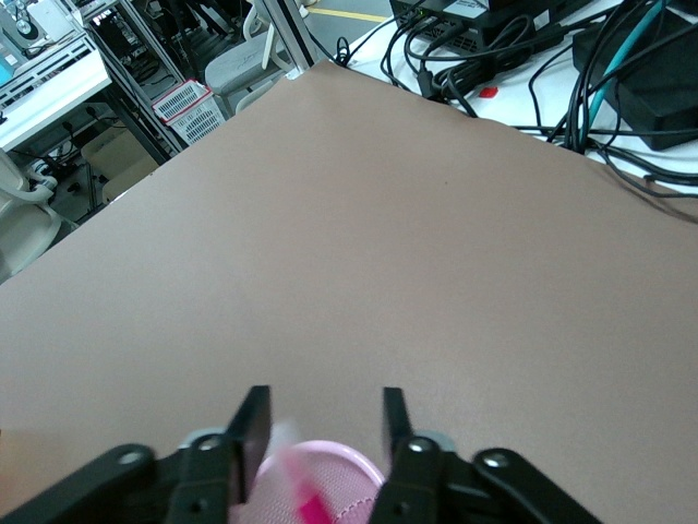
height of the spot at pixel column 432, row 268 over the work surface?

Its height is 0.0cm.

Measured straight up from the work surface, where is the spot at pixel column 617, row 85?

It's 2.0cm up.

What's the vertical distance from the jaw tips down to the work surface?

The tips are 13.1cm up.

